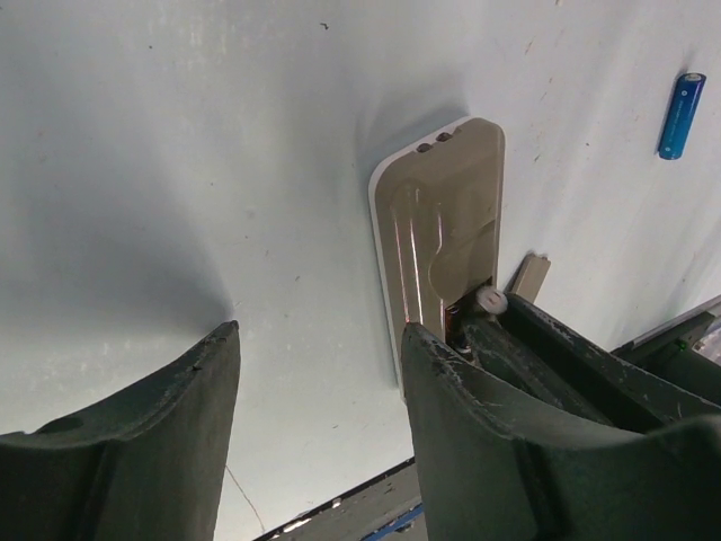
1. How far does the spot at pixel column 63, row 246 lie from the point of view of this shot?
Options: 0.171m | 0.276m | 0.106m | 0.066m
0.106m
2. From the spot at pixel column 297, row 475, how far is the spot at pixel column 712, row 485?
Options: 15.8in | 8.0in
8.0in
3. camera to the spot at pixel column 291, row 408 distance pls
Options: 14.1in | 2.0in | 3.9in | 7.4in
7.4in
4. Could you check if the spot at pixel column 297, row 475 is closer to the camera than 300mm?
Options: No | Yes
Yes
